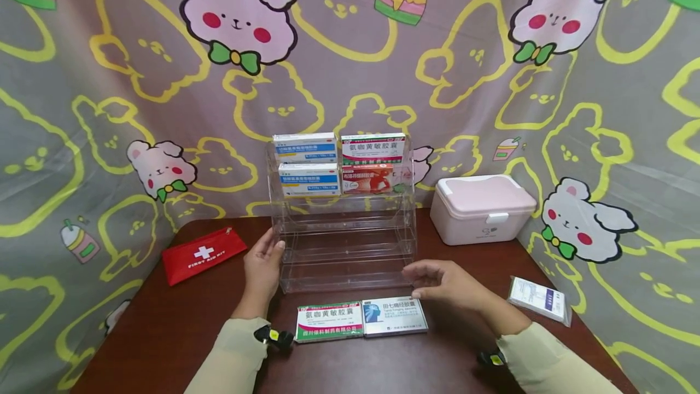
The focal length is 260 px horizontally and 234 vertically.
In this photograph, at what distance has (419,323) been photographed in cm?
52.5

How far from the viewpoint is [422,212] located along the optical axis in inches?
33.68

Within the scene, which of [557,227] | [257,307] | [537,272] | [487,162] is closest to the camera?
[257,307]

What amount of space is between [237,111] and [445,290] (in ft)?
1.921

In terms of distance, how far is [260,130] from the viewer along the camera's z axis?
0.602 meters

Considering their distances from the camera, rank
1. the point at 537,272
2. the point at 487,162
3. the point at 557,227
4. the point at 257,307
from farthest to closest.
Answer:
the point at 487,162 > the point at 537,272 > the point at 557,227 > the point at 257,307

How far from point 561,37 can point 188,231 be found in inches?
44.56

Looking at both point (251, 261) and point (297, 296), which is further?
point (297, 296)

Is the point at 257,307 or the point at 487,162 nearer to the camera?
the point at 257,307

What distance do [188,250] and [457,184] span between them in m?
0.766

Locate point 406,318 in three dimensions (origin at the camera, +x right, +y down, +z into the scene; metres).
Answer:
(0.116, 0.279, 0.533)

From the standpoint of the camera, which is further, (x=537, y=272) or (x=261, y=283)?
(x=537, y=272)

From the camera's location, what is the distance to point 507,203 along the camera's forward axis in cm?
64.3

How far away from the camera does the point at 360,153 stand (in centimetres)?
55.5

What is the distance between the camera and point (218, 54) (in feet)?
1.617

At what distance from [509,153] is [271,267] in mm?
712

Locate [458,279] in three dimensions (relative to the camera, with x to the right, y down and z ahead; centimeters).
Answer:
(18.8, 15.8, 44.8)

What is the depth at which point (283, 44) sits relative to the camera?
0.470 m

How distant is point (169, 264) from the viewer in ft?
2.229

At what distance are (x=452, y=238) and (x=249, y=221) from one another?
2.136 ft

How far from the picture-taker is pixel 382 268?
658mm

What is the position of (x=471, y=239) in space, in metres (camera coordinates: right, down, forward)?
(0.325, 0.125, 0.695)

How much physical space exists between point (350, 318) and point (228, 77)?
60.7 centimetres
